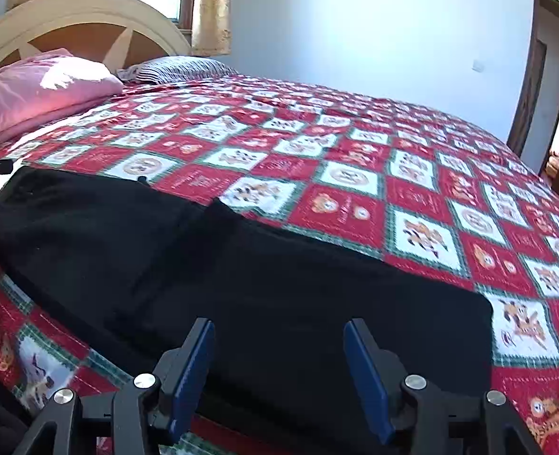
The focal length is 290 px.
Question: Is the spot at pixel x=365, y=357 farther from the camera than the spot at pixel x=114, y=213, or is it the other way around?
Answer: spot at pixel x=114, y=213

Question: Judge whether the spot at pixel x=472, y=200 lies more than 30 cm away from the camera.
Answer: Yes

Question: is the spot at pixel x=279, y=405 nearer to camera compared to the spot at pixel x=297, y=71
Answer: Yes

